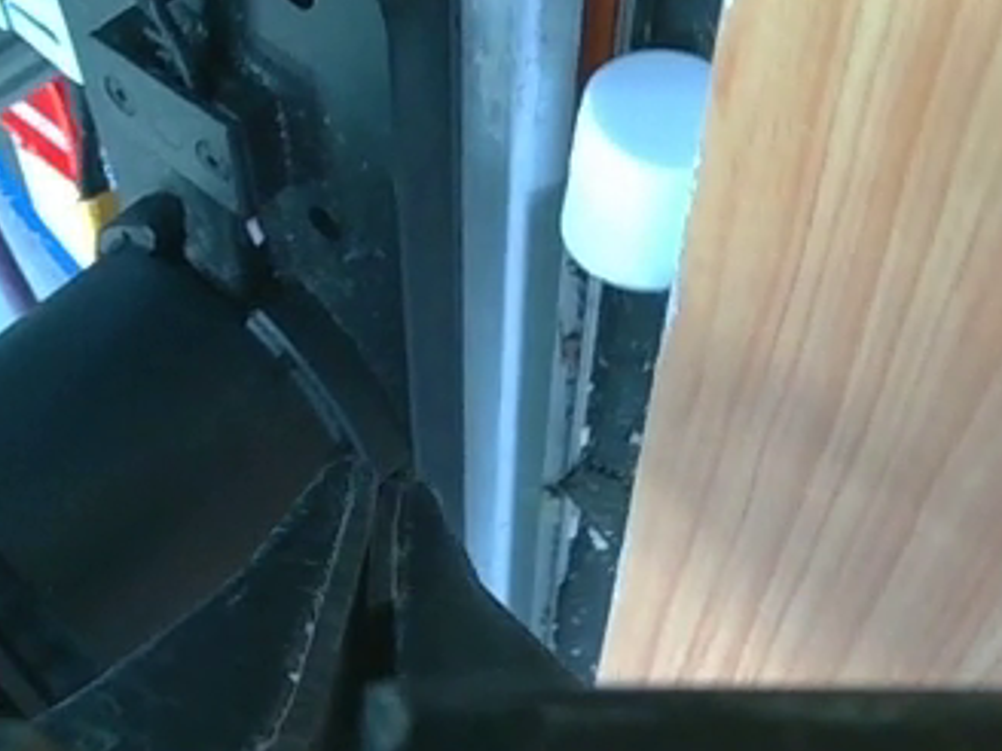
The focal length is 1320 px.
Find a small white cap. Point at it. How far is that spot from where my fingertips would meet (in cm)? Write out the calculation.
Where the fingertips would meet: pixel (377, 502), depth ≈ 14.9 cm
Small white cap: pixel (636, 145), depth ≈ 14.5 cm
Forward = object depth - fingertip depth = 14.5 - 14.9 = -0.4 cm
Right of the fingertips ≈ 2.9 cm
Down from the fingertips ≈ -4.0 cm
Straight-line distance = sqrt(forward^2 + right^2 + down^2) = sqrt((-0.4)^2 + 2.9^2 + (-4.0)^2) = 5.0 cm
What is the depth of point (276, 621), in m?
0.097
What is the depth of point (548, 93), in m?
0.152
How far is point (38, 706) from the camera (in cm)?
17.4
